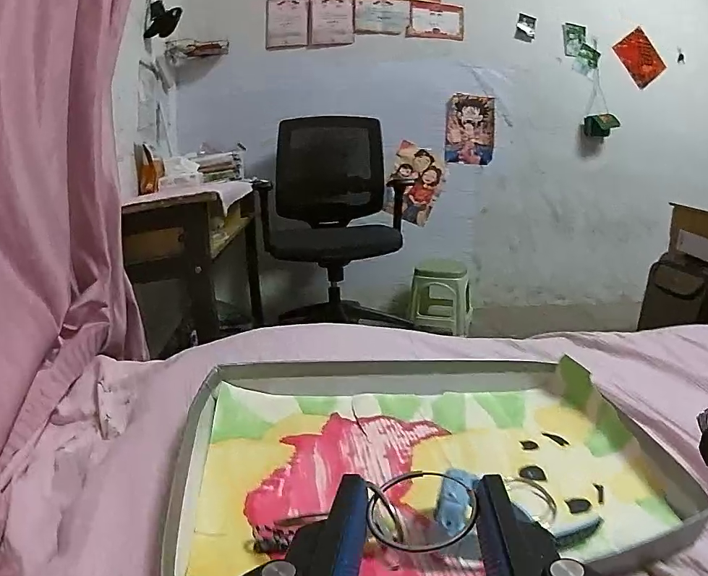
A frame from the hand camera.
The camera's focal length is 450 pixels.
### Range to point [604, 555]? Write numbers in words.
Eighteen centimetres.

### How far into the scene is point [294, 514], counting from the camera? Write numbers in words.
Twenty-five centimetres.

### please estimate depth for point [526, 298]
Write numbers in words.
Two hundred thirty-four centimetres.

### Tell me the distance between the camera and point [121, 543]. Write numbers in words.
Twenty-two centimetres.

### What's the camera depth reading for point [495, 469]? Write numbers in words.
Thirty centimetres.

### Looking at this photo, what's the depth of point [601, 31]? Write numbers in words.
One hundred ninety-seven centimetres.

### Camera-to-point [556, 370] range? Write numbers in words.
Forty-two centimetres.

